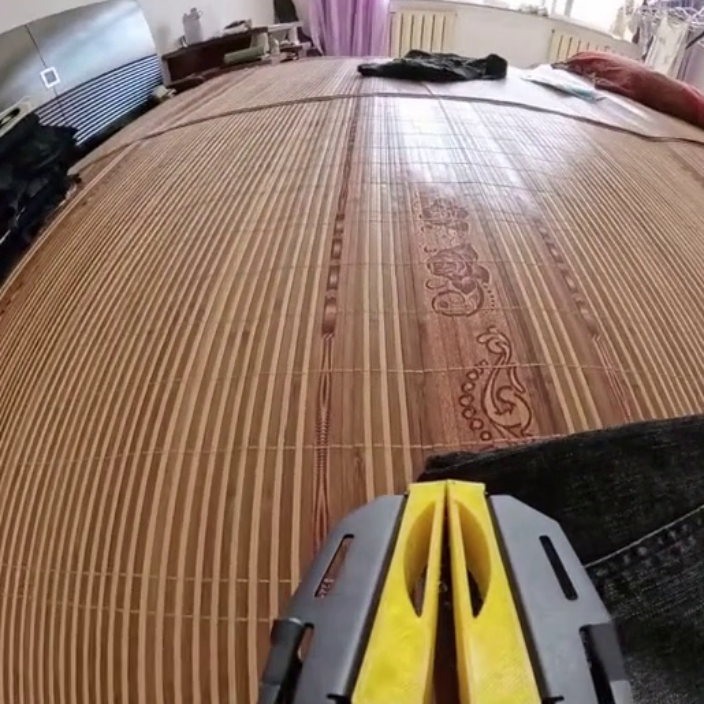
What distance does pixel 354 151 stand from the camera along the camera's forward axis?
85.9 centimetres

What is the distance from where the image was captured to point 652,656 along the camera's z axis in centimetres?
15.4

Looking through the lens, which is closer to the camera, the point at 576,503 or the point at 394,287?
the point at 576,503

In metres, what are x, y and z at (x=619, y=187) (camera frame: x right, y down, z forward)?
(0.566, -0.428, 0.741)

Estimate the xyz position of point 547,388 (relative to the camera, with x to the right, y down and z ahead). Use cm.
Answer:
(19.9, 2.9, 36.7)

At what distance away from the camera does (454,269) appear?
0.516 metres

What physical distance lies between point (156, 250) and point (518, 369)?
24.49 inches

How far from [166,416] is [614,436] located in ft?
1.462

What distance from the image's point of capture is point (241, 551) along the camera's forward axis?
11.74 inches

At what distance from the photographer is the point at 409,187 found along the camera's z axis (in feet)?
2.299

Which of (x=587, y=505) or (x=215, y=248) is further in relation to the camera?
(x=215, y=248)

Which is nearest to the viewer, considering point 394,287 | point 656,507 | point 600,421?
point 656,507

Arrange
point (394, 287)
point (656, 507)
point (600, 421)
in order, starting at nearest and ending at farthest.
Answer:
point (656, 507) < point (600, 421) < point (394, 287)

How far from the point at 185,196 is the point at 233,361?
0.557 m

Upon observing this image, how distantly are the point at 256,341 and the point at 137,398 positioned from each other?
0.157 metres

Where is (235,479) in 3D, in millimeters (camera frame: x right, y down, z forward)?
(-113, 111, 347)

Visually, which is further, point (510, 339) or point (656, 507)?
point (510, 339)

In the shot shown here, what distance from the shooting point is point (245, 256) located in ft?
1.956

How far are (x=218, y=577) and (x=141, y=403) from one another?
0.235 metres

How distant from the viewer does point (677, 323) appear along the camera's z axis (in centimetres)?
43.4

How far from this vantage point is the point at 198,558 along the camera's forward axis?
0.978ft

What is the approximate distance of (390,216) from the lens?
0.629 m

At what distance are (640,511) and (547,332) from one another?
24.5 centimetres
